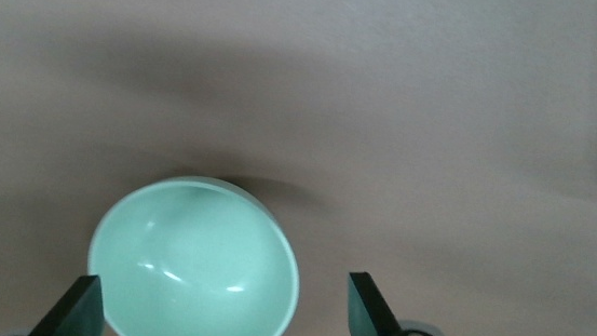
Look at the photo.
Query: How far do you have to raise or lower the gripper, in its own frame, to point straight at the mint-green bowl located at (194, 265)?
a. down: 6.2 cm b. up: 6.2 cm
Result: a
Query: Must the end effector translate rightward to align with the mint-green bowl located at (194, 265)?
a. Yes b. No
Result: b
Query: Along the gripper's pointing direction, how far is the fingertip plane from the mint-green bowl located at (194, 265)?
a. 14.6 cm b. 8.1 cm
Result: a
